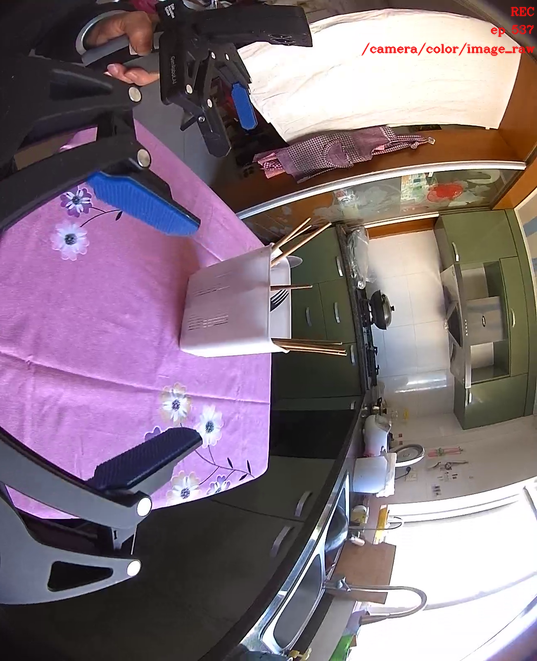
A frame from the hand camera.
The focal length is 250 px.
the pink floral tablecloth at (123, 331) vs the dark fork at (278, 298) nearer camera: The pink floral tablecloth.
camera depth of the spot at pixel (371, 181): 1.17 meters.
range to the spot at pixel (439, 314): 1.90 meters.
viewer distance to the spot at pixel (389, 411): 2.02 meters.
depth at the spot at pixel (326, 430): 1.27 meters.
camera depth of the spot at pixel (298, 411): 1.69 meters.
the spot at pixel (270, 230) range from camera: 1.80 meters.
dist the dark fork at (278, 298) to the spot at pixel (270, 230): 1.60 meters.
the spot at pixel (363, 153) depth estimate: 1.06 meters.
